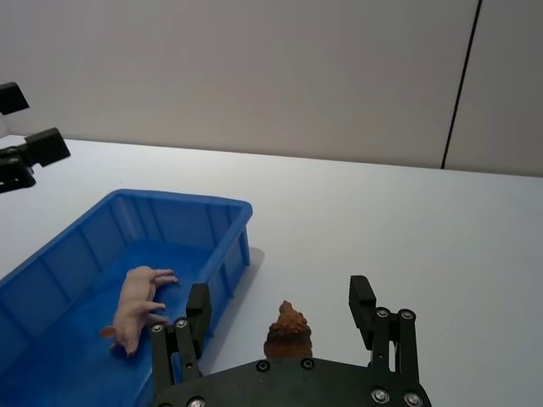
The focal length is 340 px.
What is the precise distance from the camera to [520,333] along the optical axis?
283 mm

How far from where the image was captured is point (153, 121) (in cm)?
65.2

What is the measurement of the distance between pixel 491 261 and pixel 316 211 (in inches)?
8.09

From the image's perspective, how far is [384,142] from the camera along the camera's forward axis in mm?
527

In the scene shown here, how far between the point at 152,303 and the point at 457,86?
1.523ft

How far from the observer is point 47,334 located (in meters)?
0.313

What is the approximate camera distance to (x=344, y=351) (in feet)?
0.928

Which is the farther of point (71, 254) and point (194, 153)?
point (194, 153)

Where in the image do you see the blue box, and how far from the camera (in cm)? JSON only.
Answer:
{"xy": [182, 224], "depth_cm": 38.7}

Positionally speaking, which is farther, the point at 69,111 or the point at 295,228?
the point at 69,111

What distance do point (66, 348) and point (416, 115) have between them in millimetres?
514

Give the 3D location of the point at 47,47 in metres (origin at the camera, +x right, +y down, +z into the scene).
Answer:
(-0.425, -0.298, 0.631)

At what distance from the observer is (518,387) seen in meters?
0.248

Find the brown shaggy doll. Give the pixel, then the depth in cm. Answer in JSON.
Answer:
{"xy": [288, 333], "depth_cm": 22.5}

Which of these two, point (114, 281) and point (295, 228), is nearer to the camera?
point (114, 281)

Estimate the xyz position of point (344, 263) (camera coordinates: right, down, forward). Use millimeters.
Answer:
(82, 65, 368)

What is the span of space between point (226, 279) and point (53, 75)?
0.624 meters

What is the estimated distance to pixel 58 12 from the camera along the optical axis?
58.1 centimetres

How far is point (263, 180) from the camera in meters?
0.530
